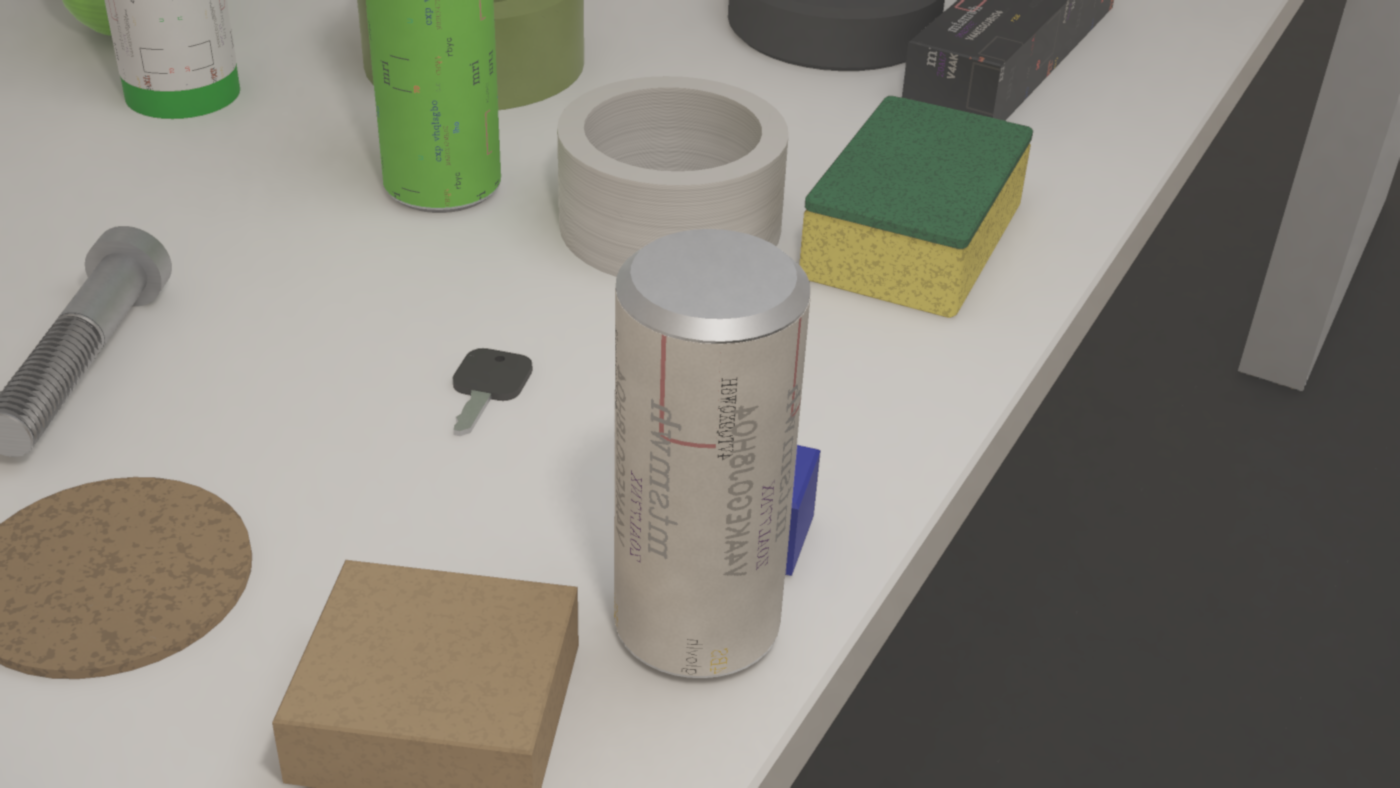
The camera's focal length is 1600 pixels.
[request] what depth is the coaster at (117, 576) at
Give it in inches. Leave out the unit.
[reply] 20.3
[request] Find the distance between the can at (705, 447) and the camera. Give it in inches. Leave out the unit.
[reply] 17.1
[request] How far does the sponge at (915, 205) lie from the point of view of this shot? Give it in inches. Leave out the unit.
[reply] 25.7
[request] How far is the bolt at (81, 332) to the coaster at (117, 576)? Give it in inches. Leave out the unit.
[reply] 4.7
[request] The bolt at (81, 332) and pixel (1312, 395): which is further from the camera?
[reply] pixel (1312, 395)
